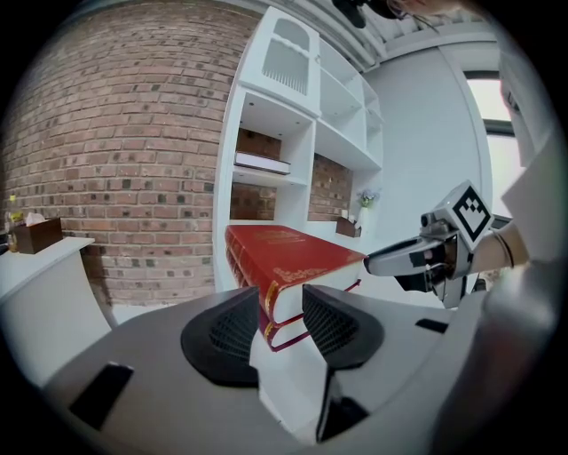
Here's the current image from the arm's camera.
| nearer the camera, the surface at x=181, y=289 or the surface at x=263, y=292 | the surface at x=263, y=292 |
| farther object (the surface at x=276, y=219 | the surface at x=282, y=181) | the surface at x=276, y=219 |
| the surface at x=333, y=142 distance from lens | 0.582 m |
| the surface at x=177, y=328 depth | 0.047 m |
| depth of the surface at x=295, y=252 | 0.186 m |
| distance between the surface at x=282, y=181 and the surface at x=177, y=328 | 0.436 m |
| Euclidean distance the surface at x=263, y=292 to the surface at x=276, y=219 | 0.527 m |
